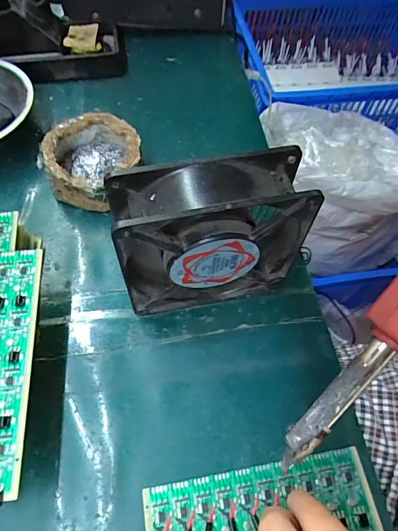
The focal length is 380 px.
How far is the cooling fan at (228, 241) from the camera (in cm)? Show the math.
Edges: (112, 240), (324, 199)
Real size: about 14.7 cm
Size in pixels = sqrt((324 - 112)^2 + (240 - 199)^2) = 216 px
Distance = focal length * real size / size in pixels = 380 * 14.7 / 216 = 25.9 cm
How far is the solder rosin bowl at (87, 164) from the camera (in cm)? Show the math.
Edges: (37, 159), (140, 159)
Real size: about 9.2 cm
Size in pixels = 140 - 37 = 103 px
Distance = focal length * real size / size in pixels = 380 * 9.2 / 103 = 33.9 cm
